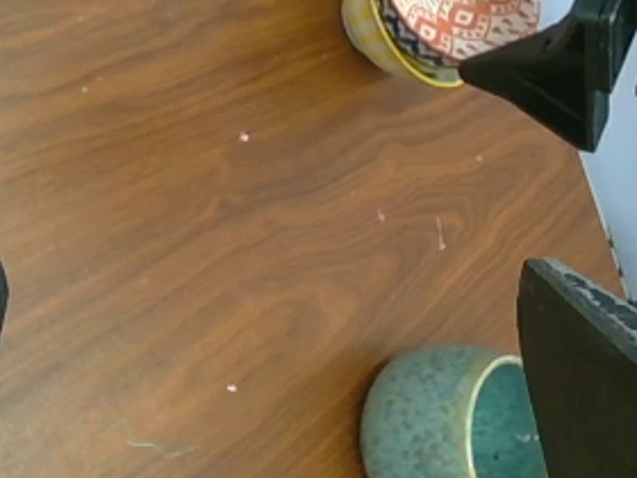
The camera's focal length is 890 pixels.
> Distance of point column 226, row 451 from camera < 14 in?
Nope.
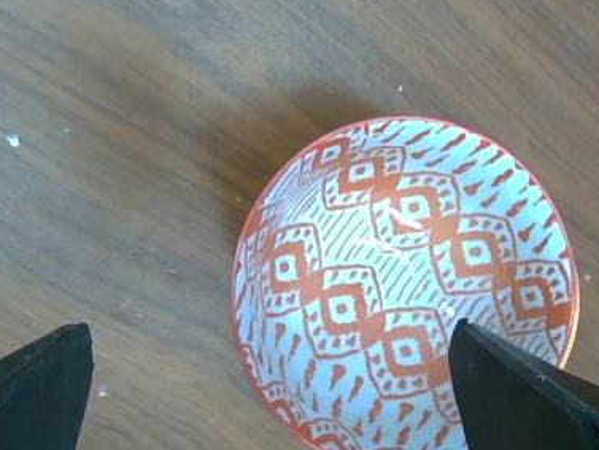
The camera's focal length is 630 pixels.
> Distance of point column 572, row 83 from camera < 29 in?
Yep.
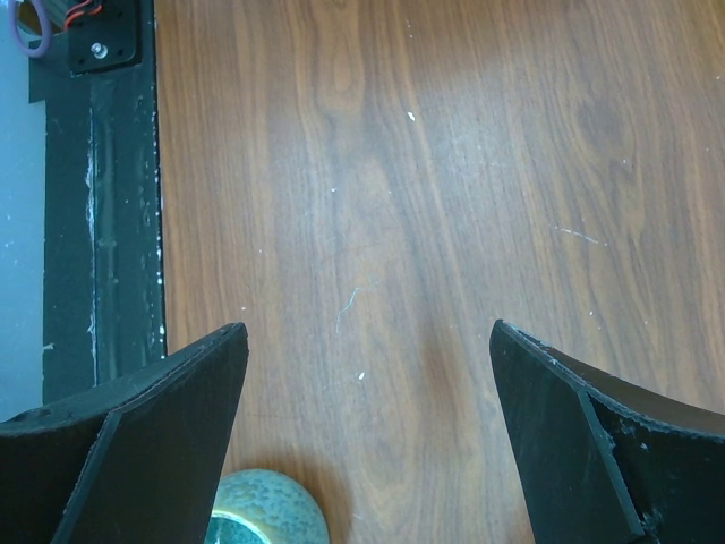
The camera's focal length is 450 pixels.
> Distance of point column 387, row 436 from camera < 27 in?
Yep.
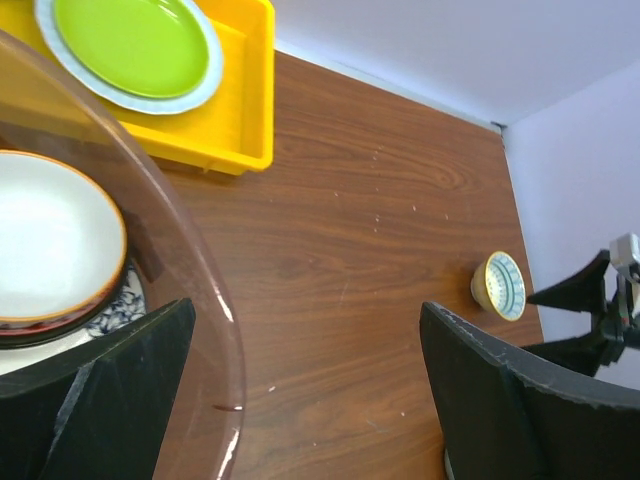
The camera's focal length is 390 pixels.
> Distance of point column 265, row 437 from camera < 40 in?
Yep.
